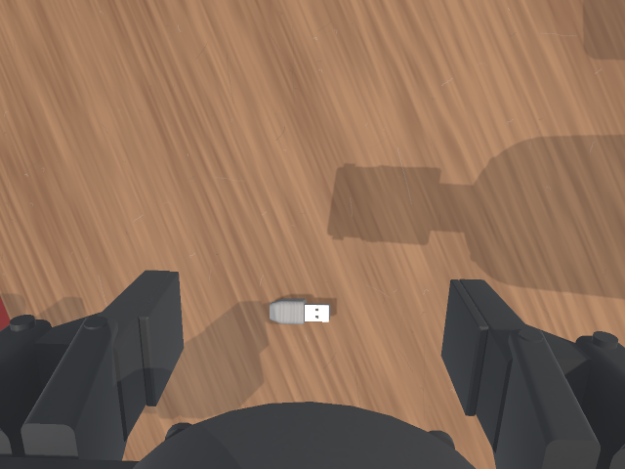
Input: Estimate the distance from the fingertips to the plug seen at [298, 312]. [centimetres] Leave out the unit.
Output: 10.4
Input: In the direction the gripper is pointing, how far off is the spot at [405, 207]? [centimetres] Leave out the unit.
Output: 11.0
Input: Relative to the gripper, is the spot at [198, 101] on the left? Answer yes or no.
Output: Yes
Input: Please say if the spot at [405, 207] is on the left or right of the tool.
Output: right
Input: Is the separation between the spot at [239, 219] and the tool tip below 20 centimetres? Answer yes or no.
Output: Yes
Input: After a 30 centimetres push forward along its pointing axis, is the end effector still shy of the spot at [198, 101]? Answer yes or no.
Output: No
